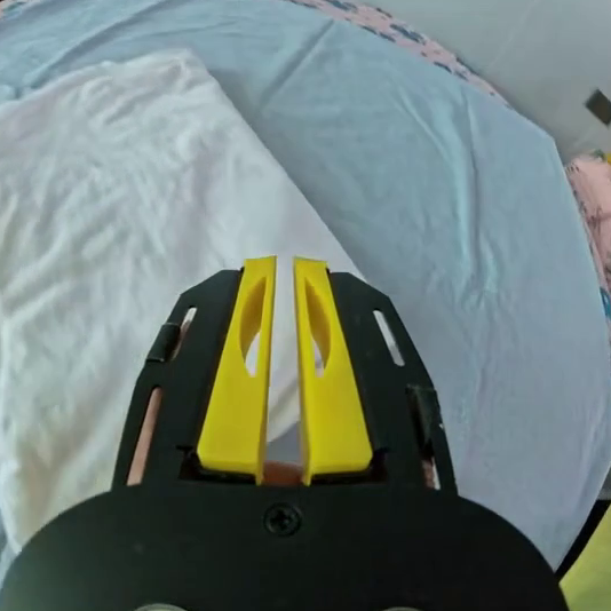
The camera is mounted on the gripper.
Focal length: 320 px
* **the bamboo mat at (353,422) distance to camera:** Not in view
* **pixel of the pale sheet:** (437,225)
